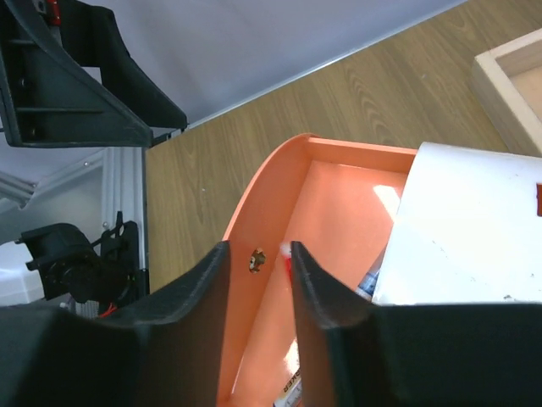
Are the camera and the spot at pixel (383,54) separated by more than 50 inches? Yes or no?
Answer: no
Are the camera and the spot at pixel (481,321) separated by more than 0.7 inches? Yes or no?
Answer: yes
Are the camera and the spot at pixel (323,314) separated by more than 1 inch? Yes or no?
Answer: yes
Are the camera and the spot at pixel (124,241) separated by more than 29 inches? Yes or no?
Answer: no
Are the camera and the spot at pixel (352,58) separated by more than 44 inches? Yes or no?
Answer: no
Are the camera and the spot at pixel (469,188) separated by more than 4 inches? Yes or no?
Answer: yes
Determine whether the spot at pixel (35,41) is positioned at a distance of less than 5 inches from the camera. Yes or no?
Answer: no
